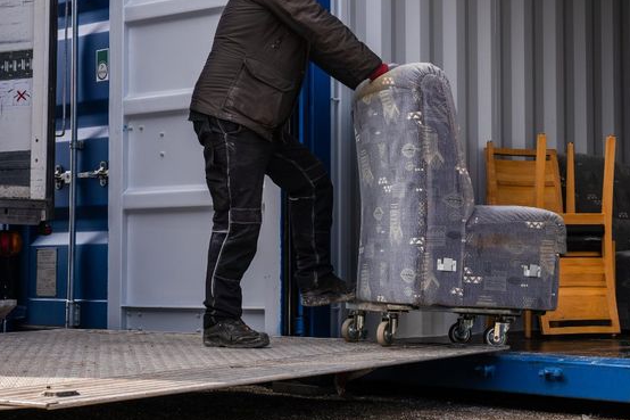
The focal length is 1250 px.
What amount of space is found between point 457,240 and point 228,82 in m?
1.20

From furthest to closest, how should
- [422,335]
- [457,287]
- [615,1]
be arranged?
[615,1]
[422,335]
[457,287]

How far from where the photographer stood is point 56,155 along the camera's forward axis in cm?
734

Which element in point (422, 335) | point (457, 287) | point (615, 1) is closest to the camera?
point (457, 287)

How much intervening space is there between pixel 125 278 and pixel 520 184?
7.37 ft

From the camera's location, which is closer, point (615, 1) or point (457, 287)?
point (457, 287)

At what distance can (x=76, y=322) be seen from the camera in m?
7.13

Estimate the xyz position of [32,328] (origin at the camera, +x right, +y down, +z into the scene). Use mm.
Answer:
(-1649, 689, 7412)

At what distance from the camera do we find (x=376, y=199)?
5352 millimetres

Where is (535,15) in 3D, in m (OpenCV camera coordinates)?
(1.34, -1.18, 7.52)

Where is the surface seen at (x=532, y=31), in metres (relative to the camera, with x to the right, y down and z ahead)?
(1.31, -1.08, 7.47)

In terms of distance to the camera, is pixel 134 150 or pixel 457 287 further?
pixel 134 150

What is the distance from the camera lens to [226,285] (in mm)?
5348

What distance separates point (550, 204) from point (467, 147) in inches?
22.9

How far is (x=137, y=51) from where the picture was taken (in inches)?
265

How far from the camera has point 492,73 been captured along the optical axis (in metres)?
7.07

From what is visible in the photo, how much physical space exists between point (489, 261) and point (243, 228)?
1.05m

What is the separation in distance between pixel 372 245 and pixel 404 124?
547 mm

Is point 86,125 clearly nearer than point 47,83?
No

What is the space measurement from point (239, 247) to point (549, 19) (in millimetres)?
3128

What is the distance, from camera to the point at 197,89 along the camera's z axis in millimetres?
5461

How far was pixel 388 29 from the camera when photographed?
645cm

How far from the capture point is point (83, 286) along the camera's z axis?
7.18 meters
